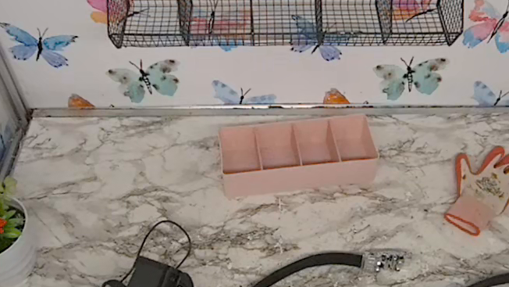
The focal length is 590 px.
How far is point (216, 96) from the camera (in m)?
1.262
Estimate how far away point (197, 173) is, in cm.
113.0
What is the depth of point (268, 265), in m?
1.007
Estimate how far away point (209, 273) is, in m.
1.001
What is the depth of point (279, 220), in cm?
106.2
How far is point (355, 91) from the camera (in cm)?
125.9
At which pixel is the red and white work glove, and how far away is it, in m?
(482, 193), 1.089 m
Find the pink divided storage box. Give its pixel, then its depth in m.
(306, 152), 1.165 m
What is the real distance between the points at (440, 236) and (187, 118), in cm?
55.8
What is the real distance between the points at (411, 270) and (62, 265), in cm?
59.6
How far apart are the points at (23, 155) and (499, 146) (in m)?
0.945
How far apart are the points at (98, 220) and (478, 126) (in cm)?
77.5
